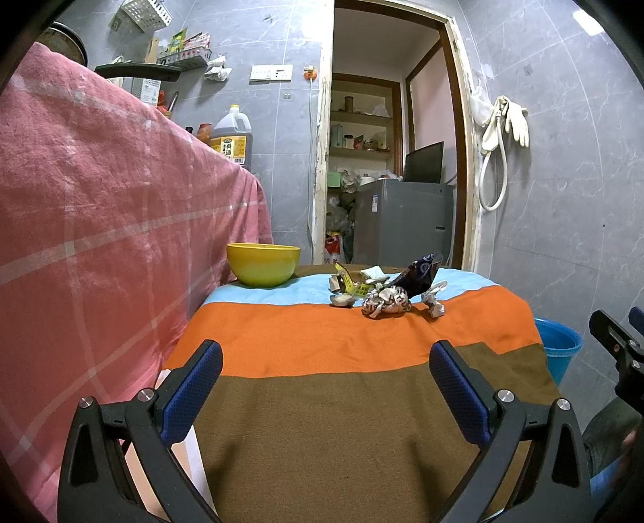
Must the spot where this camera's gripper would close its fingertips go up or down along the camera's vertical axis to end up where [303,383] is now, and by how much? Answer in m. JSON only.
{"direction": "down", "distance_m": 0.055}

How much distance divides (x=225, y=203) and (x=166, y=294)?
0.845ft

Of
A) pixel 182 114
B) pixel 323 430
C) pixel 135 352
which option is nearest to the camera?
pixel 323 430

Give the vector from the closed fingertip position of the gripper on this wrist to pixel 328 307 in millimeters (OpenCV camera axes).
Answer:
(7, 13, 189)

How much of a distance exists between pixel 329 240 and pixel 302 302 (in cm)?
155.6

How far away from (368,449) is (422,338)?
145mm

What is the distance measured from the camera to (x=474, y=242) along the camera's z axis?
983 mm

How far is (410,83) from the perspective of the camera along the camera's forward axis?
169.9 centimetres

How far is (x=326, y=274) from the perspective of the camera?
19.22 inches

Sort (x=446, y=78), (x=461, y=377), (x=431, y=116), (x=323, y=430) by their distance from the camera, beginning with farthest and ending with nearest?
(x=431, y=116) > (x=446, y=78) > (x=323, y=430) > (x=461, y=377)

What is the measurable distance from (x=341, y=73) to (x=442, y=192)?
161.0cm

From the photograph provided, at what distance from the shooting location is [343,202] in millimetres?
1809

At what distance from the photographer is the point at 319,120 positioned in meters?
0.831

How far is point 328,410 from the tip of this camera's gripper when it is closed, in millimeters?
67

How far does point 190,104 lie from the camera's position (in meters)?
0.751

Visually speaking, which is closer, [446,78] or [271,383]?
[271,383]

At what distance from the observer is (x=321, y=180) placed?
88.7cm

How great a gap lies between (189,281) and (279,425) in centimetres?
25.7

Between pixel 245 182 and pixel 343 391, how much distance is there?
0.554 meters

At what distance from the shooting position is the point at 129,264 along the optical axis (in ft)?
0.560

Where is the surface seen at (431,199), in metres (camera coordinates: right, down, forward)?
(0.631, -0.420, 1.305)

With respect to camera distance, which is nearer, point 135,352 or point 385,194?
point 135,352

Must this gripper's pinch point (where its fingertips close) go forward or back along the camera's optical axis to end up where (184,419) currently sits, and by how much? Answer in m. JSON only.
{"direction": "back", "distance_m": 0.062}

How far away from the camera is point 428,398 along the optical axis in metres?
0.160

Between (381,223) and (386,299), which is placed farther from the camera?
(381,223)

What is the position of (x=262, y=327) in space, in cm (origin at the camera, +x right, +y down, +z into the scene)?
(-6.7, 6.2, 26.3)

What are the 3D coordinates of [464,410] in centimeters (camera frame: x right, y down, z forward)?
(5.2, 5.2, 7.0)
